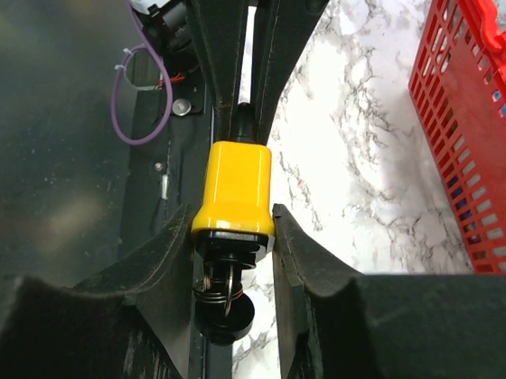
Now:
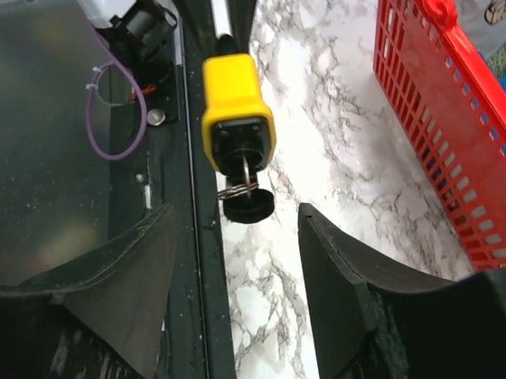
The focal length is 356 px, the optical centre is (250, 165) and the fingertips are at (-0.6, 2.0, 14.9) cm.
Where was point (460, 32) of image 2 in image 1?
out of view
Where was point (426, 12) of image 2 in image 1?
[483, 43]
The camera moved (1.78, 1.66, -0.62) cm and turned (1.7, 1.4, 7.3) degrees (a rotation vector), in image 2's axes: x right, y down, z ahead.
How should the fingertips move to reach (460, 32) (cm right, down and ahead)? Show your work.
Match in image 1: out of view, so can't triangulate
Estimated depth ≈ 28.0 cm
Right of the camera ≈ 16.7 cm
Down from the camera ≈ -10.6 cm
Offset = (right, down, depth) - fingertips = (16.7, -10.6, 28.0) - (-0.6, 2.0, 14.9) = (17.3, -12.6, 13.1) cm
Between the fingers? no
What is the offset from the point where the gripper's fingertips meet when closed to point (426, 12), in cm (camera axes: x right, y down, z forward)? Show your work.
Match in image 1: (483, 43)
Lens distortion: small
Without the rotation = (483, 43) rotated by (-1.7, -1.4, -7.3) degrees = (452, 29)
Parallax in x = 452 - 426 = 26 px
Pixels from centre = 452 - 250 = 202 px
Depth = (focal length * move right - pixels from centre * move ahead) / parallax = (356 * 1.78 - 202 * (-0.62)) / 26 = (633.68 - (-125.24)) / 26 = 758.92 / 26 = 29.2 cm
Right of the camera ≈ 14.6 cm
Down from the camera ≈ -12.7 cm
Offset = (right, down, depth) - fingertips = (14.6, -12.7, 29.2) - (-0.6, 2.0, 14.9) = (15.2, -14.7, 14.3) cm
Between the fingers? no
